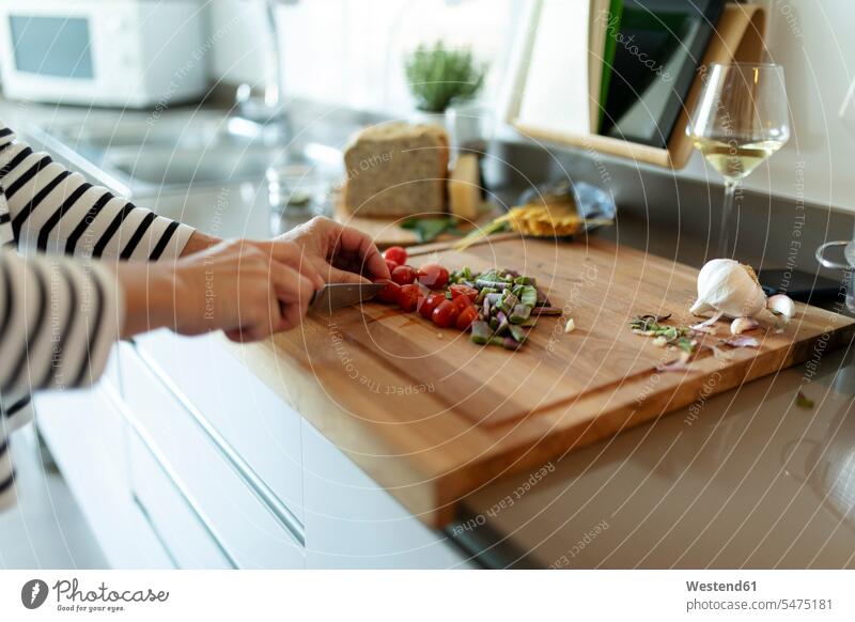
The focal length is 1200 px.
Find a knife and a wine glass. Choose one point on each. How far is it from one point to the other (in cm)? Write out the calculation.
Knife: at (342, 295), depth ≈ 105.5 cm
Wine glass: at (740, 125), depth ≈ 112.5 cm
Offset across the image ≈ 40.0 cm
Depth offset = 112.5 - 105.5 = 7.0 cm
Straight-line distance = √(offset across the image² + depth offset²) = √(40.0² + 7.0²) = 40.6 cm
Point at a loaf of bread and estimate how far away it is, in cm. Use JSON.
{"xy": [397, 170], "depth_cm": 137.2}
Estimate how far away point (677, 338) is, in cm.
100.7
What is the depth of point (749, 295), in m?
1.018
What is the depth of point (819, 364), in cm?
102.6
